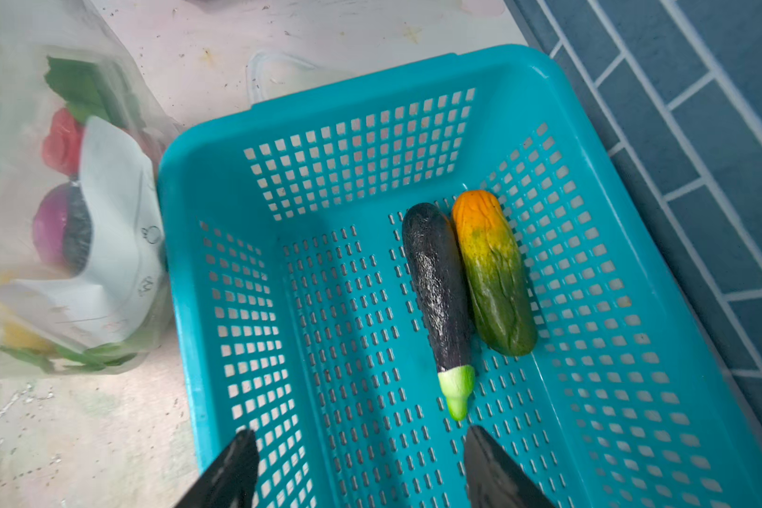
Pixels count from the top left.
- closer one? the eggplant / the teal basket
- the teal basket
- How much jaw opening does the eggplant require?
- 1.4 inches
